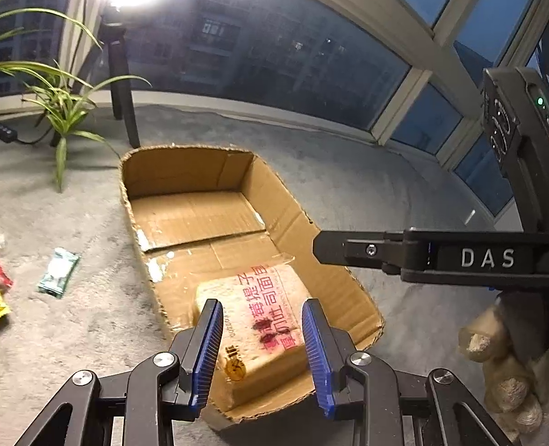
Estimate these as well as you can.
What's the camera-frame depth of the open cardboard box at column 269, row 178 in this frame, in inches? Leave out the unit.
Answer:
12.9
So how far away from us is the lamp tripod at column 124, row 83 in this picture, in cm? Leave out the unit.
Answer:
28.7
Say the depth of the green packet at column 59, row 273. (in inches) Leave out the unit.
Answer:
7.4
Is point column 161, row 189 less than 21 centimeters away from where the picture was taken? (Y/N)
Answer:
N
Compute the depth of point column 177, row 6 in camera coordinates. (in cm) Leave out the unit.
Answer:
35.5
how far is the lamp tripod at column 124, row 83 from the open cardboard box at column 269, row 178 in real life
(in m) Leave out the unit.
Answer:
0.227
